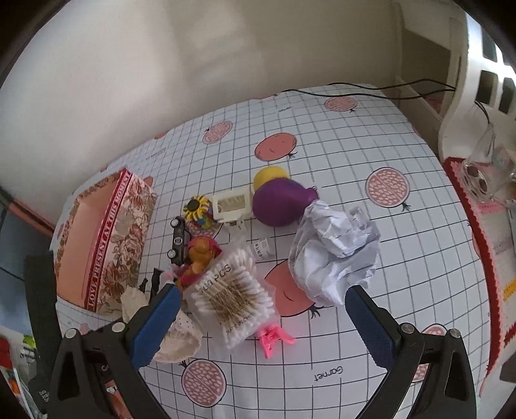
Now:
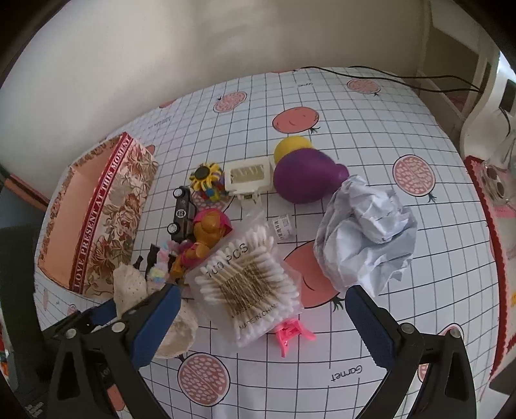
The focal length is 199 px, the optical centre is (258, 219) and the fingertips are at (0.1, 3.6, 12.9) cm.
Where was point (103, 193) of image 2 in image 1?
[110, 224]
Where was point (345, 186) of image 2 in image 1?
[308, 211]
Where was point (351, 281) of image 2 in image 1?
[317, 291]
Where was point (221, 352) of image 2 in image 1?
[217, 357]
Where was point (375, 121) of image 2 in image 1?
[350, 139]
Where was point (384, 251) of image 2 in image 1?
[349, 264]
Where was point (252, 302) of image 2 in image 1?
[235, 311]
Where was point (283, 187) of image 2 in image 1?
[261, 214]
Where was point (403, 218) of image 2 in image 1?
[363, 233]
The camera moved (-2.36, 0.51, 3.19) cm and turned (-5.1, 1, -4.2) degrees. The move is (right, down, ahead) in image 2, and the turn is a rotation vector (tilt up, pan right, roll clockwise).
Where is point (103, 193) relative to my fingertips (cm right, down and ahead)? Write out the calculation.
In image 1: (110, 224)
Lens distortion: too large to triangulate
Estimated depth ~ 19.5 cm
Right of the camera ~ -19.8 cm
Down from the camera ~ -3.4 cm
Offset = (right, down, depth) - fingertips = (-19.8, -3.4, 19.5) - (0.1, 3.6, 12.9) = (-19.9, -7.0, 6.6) cm
Between the fingers? no
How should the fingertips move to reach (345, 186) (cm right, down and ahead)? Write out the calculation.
In image 1: (308, 211)
Lens distortion: too large to triangulate
Estimated depth ~ 14.3 cm
Right of the camera ~ 6.8 cm
Down from the camera ~ -2.6 cm
Offset = (right, down, depth) - fingertips = (6.8, -2.6, 14.3) - (0.1, 3.6, 12.9) = (6.7, -6.2, 1.4) cm
Between the fingers? no
